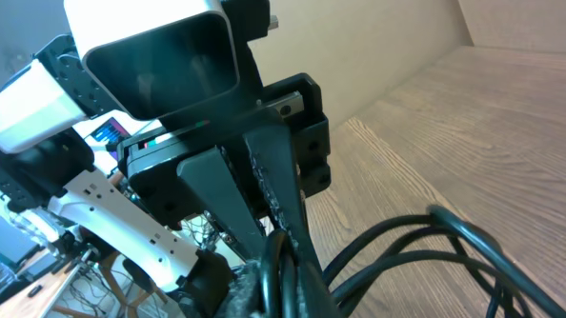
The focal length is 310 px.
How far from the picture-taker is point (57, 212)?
380 millimetres

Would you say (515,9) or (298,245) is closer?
(298,245)

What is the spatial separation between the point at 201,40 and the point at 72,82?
7.31 inches

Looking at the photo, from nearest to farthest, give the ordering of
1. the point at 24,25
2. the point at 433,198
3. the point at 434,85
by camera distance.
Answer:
the point at 433,198 < the point at 434,85 < the point at 24,25

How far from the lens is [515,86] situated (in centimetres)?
61.4

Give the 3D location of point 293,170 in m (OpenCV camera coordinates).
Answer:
(0.004, 0.005, 0.126)

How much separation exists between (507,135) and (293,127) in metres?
0.53

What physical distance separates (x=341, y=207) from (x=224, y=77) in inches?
22.07

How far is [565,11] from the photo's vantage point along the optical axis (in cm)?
56.2

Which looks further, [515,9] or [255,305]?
[515,9]

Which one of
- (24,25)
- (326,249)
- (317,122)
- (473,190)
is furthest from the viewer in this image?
(24,25)

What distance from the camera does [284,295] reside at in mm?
72

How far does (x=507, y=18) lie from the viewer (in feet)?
2.29

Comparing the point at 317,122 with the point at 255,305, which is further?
the point at 317,122

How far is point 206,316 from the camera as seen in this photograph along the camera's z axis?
43.8cm

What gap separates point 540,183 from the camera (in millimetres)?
415

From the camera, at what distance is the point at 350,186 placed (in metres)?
0.68

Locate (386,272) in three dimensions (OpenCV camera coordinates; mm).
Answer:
(152, 168, 449)

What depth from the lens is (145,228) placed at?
0.42 metres

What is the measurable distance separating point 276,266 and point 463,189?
1.632ft

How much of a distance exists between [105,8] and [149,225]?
390 mm

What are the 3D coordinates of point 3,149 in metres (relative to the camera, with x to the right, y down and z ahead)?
(-0.306, -0.010, 0.342)

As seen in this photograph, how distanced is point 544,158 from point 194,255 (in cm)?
53.0
